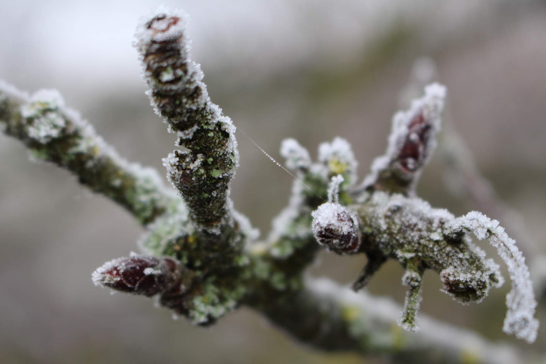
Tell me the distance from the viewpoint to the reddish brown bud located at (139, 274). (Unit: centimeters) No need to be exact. 5 cm.
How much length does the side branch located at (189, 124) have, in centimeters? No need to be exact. 2 cm.
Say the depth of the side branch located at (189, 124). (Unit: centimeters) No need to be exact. 4 cm.
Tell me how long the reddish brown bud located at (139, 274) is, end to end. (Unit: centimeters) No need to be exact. 1 cm.
